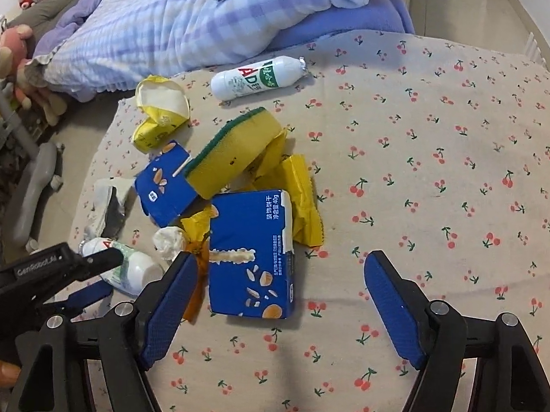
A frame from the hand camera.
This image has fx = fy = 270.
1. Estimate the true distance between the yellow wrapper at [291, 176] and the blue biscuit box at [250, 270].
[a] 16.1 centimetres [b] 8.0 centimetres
[b] 8.0 centimetres
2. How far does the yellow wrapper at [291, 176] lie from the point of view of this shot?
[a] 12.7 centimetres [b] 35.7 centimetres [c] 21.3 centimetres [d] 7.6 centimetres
[c] 21.3 centimetres
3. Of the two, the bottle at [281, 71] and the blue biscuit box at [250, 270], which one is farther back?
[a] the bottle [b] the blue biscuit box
[a] the bottle
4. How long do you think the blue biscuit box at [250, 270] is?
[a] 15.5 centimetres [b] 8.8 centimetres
[b] 8.8 centimetres
